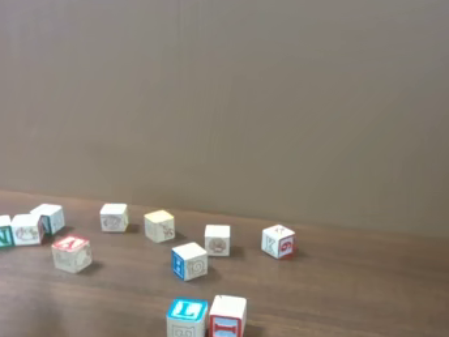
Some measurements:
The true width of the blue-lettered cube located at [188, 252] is 3.8 cm.
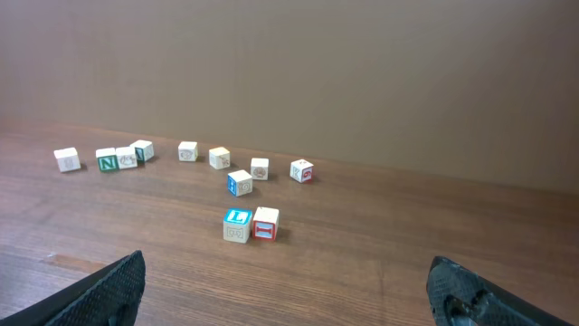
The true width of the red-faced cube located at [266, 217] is 3.4 cm.
